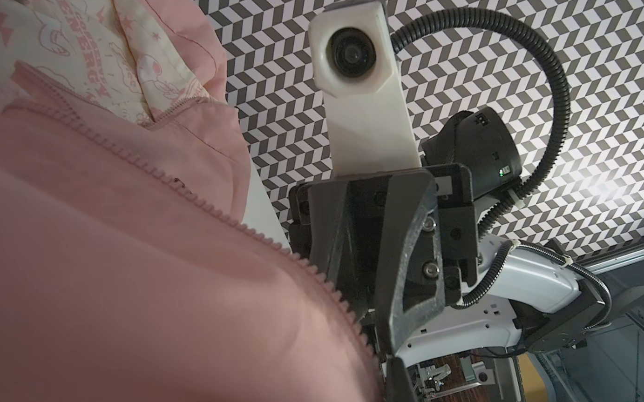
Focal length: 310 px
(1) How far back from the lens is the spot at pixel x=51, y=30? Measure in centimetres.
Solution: The spot at pixel x=51, y=30 sits about 26.5 cm away.
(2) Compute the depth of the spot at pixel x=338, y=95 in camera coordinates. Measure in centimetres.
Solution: That's 15.0 cm.
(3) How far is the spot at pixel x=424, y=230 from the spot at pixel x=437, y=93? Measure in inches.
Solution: I'd say 20.2 in.
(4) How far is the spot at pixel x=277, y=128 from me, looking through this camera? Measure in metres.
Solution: 0.637 m or so.
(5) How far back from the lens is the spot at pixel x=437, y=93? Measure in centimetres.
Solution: Maybe 57.6 cm.
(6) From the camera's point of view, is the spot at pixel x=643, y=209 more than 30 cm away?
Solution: Yes.
